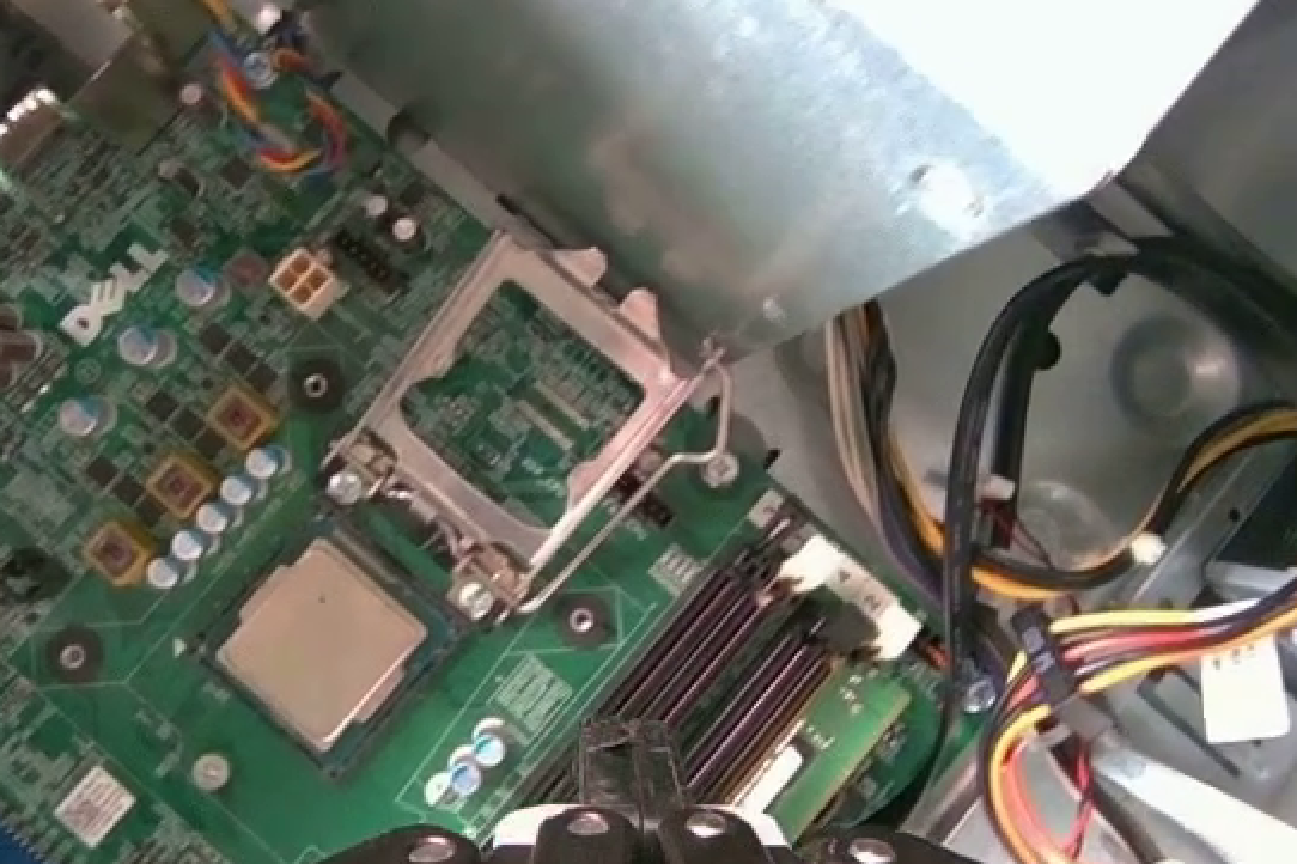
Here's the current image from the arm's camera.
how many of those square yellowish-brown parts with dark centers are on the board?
three
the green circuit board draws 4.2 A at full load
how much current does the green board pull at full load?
4.2 A
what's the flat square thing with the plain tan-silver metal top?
a cpu
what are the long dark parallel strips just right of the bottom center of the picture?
those are the memory slots.
Let me know the depth of the load plate at (503,400). [cm]
The load plate at (503,400) sits about 20.6 centimeters away.
Is the width of the cpu at (321,642) above 1.5 centimeters?
yes
